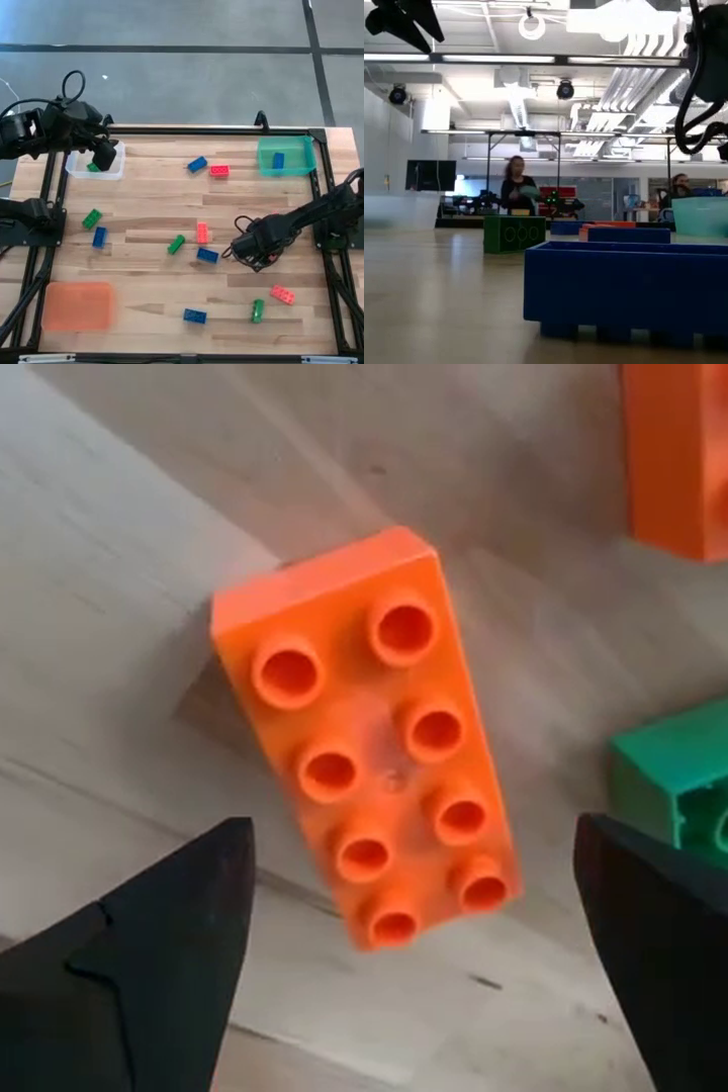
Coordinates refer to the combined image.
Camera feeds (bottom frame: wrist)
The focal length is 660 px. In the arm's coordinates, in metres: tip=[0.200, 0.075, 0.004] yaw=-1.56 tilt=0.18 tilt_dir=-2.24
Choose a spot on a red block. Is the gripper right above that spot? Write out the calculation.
Red block: at (369, 739)
Going straight down, the gripper lands at: (423, 841)
Offset right in the picture ≈ -0.011 m
Offset up in the picture ≈ 0.022 m
Picture right, in the arm's axes = (cos(yaw), sin(yaw)) = (cos(-1.56), sin(-1.56)) = (0.011, -1.000)
Picture up, in the arm's axes = (-sin(yaw), cos(yaw)) = (1.000, 0.011)
Move = offset right * picture right + offset up * picture up = -0.011 * (0.011, -1.000) + 0.022 * (1.000, 0.011) = (0.022, 0.011) m
Goal = tip + move = (0.200, 0.075) + (0.022, 0.011) = (0.222, 0.086) m
Distance to move = sqrt(0.022^2 + 0.011^2) = 0.025 m
Lined up (within 0.02 m)? 0.025 >= 0.02, so no
